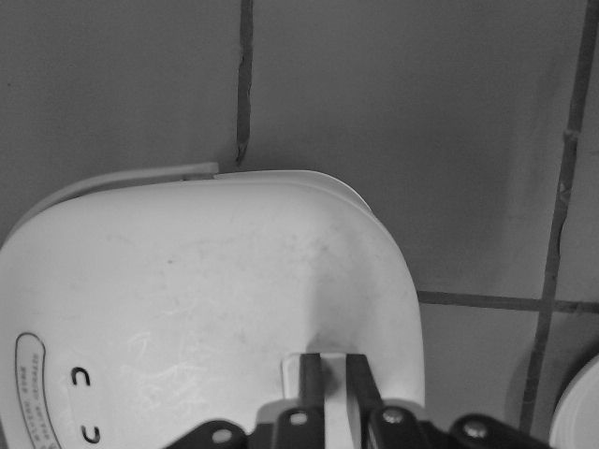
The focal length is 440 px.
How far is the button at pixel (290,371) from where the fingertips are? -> roughly 1.6 cm
